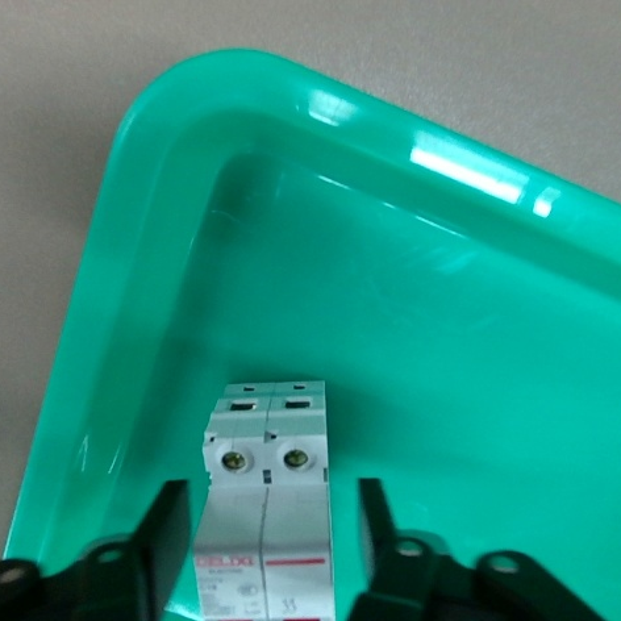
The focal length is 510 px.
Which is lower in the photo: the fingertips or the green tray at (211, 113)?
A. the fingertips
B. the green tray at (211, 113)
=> A. the fingertips
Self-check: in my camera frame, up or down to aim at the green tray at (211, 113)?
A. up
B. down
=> A. up
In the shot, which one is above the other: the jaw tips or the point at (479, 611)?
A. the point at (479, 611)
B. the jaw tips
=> B. the jaw tips
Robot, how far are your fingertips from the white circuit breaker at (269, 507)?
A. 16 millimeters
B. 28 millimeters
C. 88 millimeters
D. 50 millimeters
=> B. 28 millimeters
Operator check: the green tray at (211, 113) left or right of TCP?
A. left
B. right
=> A. left
